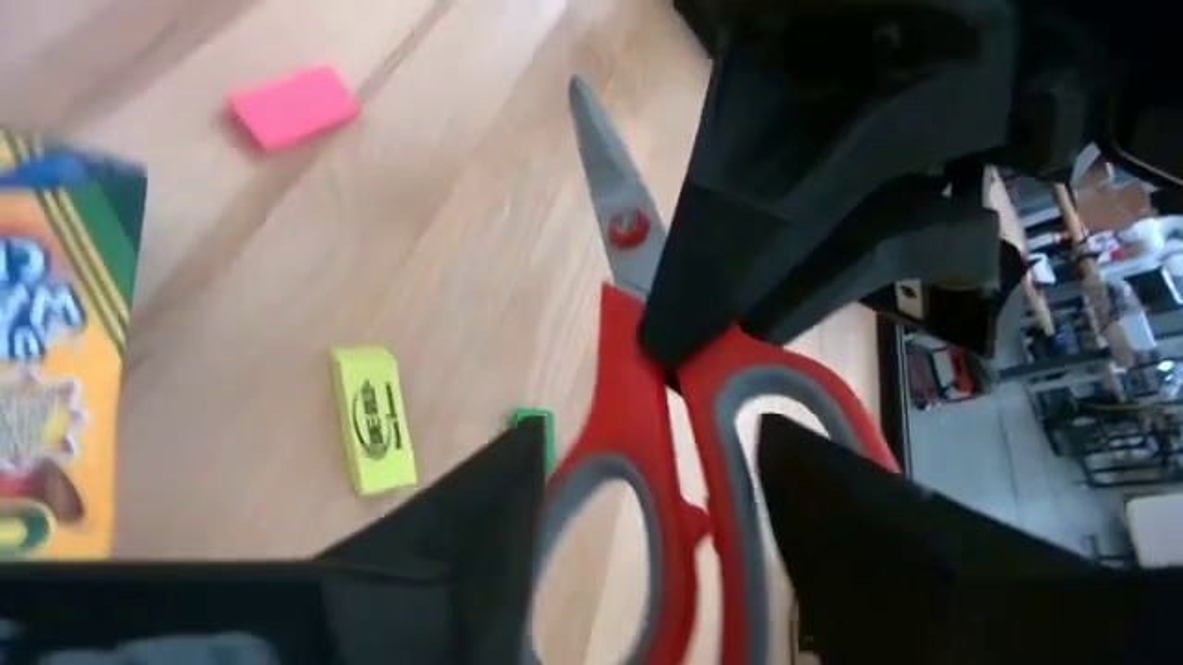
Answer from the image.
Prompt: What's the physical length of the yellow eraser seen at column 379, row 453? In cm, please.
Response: I'd guess 4.7 centimetres.

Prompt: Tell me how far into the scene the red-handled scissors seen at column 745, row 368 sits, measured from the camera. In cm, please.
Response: It's roughly 11.3 centimetres from the lens.

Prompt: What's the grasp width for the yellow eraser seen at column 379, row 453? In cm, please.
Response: It measures about 2.0 centimetres.

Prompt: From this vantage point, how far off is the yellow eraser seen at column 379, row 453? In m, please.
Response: It's roughly 0.193 metres from the lens.

